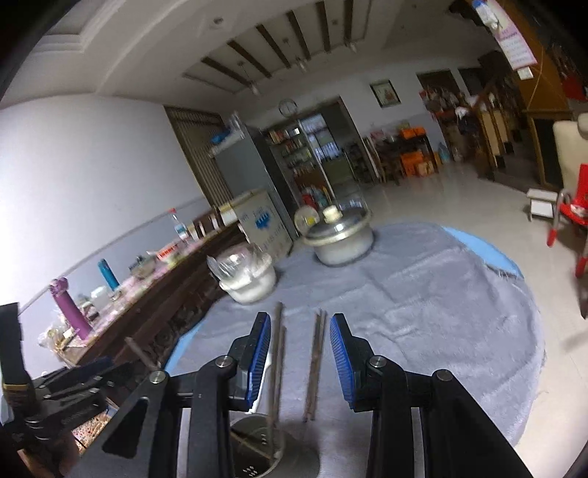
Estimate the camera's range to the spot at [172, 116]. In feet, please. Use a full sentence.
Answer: Seen from the camera, the spot at [172, 116] lies at a depth of 7.3 ft.
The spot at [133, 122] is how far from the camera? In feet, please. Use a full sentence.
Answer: The distance between the lens and the spot at [133, 122] is 5.2 ft.
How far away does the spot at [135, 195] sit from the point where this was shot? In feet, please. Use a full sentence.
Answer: Relative to the camera, the spot at [135, 195] sits at a depth of 5.1 ft.
